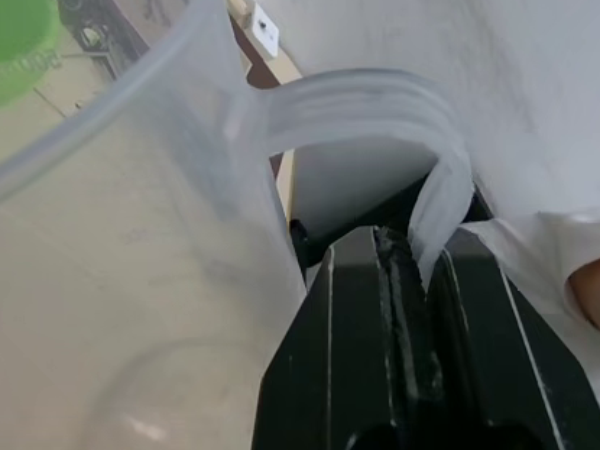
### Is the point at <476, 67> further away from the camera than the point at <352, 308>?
Yes.

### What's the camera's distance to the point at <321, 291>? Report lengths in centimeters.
7.1 cm.

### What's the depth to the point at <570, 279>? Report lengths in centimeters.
71.8 cm.

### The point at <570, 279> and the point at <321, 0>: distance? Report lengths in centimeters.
48.0 cm.

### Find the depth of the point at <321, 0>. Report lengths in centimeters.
67.8 cm.

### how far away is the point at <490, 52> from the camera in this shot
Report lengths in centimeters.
71.8 cm.

